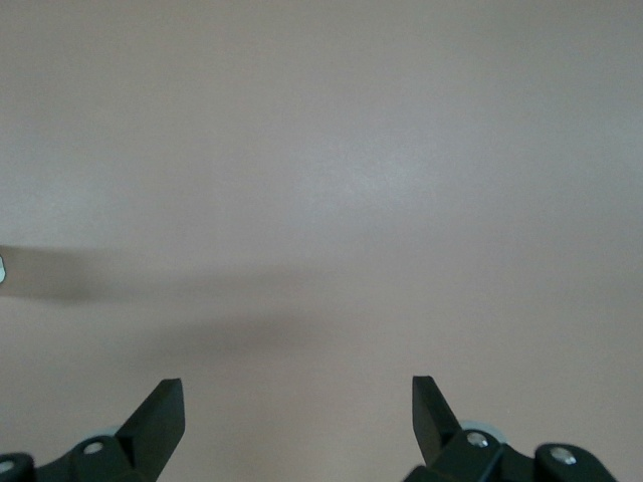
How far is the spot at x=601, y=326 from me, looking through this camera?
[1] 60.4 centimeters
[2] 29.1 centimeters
1

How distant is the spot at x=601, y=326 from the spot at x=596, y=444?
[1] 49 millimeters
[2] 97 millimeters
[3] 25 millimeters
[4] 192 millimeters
4

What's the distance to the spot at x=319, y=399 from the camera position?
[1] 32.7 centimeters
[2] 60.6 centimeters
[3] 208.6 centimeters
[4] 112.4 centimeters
2

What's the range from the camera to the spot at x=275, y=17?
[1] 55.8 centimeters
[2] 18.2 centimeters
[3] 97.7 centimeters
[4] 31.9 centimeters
1

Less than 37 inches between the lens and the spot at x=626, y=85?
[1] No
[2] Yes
2

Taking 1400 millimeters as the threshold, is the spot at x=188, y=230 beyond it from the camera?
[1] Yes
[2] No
2

